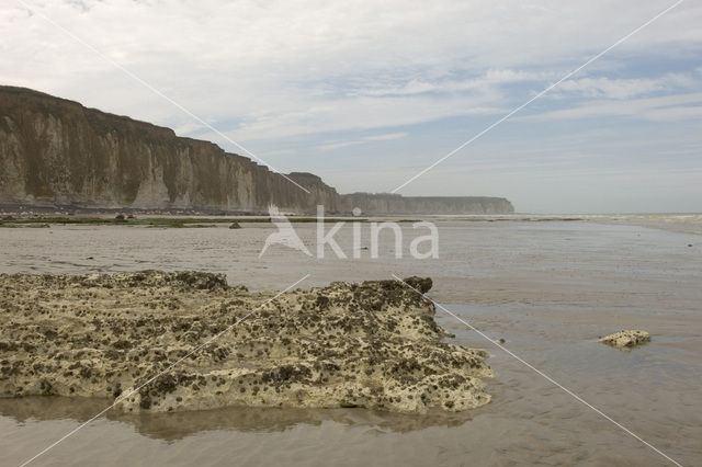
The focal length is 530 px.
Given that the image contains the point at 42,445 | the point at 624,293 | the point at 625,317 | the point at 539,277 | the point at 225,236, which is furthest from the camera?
the point at 225,236

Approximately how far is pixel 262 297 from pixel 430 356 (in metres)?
4.42

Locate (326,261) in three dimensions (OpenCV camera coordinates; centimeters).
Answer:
(-115, 131, 2483)

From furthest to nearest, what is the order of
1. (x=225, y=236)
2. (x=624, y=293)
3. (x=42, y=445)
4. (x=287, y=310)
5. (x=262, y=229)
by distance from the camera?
(x=262, y=229) → (x=225, y=236) → (x=624, y=293) → (x=287, y=310) → (x=42, y=445)

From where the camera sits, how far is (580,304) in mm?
13484

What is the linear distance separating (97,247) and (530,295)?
79.0 feet

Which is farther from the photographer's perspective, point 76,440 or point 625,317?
point 625,317

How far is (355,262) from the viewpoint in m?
24.3

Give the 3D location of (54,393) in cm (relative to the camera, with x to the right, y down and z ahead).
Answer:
(-393, 212, 704)

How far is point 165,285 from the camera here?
12.0 m

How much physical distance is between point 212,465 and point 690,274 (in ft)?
63.5

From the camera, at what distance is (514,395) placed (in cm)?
706

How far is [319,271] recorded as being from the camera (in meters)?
20.6

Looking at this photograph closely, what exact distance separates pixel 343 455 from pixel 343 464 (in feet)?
0.60

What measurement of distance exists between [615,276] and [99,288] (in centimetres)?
1642

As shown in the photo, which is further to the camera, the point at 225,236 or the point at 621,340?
the point at 225,236

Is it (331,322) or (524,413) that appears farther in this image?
(331,322)

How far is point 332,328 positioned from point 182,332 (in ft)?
8.19

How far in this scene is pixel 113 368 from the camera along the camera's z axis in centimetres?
728

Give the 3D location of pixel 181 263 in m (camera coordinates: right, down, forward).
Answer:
(-6.90, 1.23, 21.64)

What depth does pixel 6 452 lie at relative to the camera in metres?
5.32

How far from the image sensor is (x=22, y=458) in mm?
5211

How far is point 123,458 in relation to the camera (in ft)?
17.3
